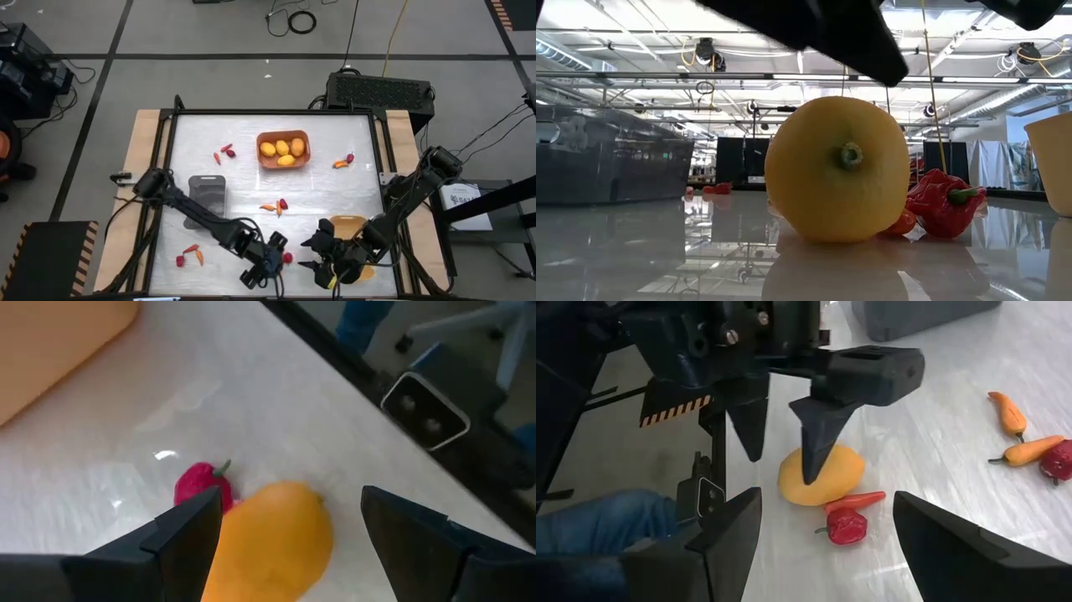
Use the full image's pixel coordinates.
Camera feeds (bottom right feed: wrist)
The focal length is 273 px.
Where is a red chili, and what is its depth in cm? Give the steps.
Pixel: (858, 501)
Opposite edges: (824, 507), (885, 496)
Size in the image = sqrt((885 - 824)^2 + (507 - 496)^2) = 62 px
True size ≈ 5.8 cm
Distance from the camera = focal length * true size / size in the image = 273 * 5.8 / 62 = 25.5 cm
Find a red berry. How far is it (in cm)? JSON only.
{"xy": [846, 527], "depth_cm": 22.8}
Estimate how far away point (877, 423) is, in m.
0.303
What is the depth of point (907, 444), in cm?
28.0
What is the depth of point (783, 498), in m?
0.282
